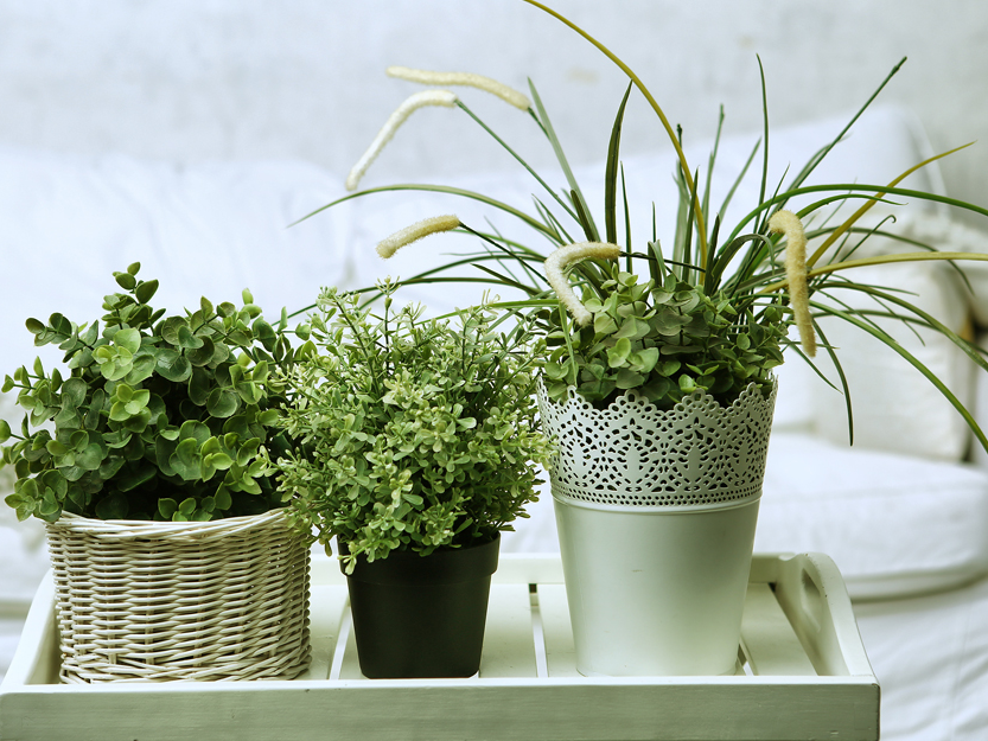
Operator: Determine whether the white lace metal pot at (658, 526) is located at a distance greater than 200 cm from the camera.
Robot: no
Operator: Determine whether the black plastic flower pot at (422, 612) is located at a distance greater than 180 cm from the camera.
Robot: no
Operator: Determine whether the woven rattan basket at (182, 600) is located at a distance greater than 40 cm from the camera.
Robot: yes
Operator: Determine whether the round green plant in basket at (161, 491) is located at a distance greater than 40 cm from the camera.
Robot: yes
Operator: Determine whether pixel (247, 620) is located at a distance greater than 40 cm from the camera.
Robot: yes
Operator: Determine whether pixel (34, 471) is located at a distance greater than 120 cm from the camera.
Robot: no
